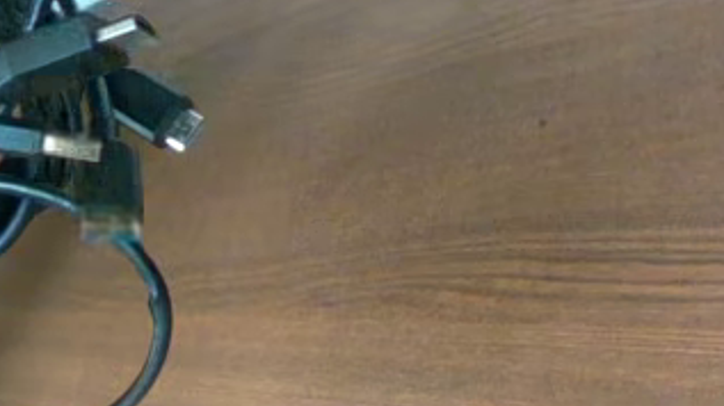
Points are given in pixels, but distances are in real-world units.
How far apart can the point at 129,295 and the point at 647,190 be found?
463mm

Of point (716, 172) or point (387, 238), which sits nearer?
point (716, 172)

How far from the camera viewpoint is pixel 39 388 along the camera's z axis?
0.712 meters

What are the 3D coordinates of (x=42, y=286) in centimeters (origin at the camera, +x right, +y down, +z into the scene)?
(-35.5, 9.2, 78.7)

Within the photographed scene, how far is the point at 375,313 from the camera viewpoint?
1.580ft

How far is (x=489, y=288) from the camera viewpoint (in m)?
0.436

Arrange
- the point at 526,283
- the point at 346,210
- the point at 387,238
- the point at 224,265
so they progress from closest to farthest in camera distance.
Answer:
the point at 526,283 < the point at 387,238 < the point at 346,210 < the point at 224,265

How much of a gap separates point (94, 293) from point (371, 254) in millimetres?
347

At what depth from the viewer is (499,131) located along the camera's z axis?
1.554 feet

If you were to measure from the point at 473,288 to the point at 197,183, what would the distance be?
317mm

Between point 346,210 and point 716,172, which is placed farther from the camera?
point 346,210

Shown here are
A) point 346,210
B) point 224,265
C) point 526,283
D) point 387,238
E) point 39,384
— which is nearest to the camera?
point 526,283

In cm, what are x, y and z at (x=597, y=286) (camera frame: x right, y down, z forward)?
(12.0, 4.4, 39.7)

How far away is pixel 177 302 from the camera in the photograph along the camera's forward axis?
2.031 feet

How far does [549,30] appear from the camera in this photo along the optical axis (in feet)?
1.570

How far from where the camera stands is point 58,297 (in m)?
0.753

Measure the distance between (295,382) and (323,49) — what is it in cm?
27.7

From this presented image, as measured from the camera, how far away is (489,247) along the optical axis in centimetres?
44.6

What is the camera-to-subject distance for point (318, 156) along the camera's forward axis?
573 mm

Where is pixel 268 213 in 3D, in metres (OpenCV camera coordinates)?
(-0.075, 0.008, 0.586)

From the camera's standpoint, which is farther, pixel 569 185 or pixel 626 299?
pixel 569 185

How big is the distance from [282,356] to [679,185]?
10.89 inches

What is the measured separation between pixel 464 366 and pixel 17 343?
56.6cm
